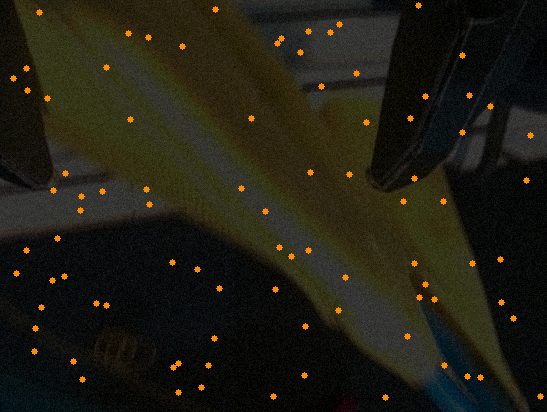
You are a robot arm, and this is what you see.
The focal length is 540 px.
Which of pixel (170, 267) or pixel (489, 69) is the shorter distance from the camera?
Pixel (489, 69).

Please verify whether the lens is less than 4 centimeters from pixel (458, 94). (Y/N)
N.

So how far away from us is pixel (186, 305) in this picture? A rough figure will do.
103 centimeters.

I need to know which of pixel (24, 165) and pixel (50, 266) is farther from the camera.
Pixel (50, 266).

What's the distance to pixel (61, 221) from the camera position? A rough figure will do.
88 centimeters.

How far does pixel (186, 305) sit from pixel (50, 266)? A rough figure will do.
26 centimeters.

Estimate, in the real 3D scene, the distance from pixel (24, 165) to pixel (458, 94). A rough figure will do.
7 centimeters.

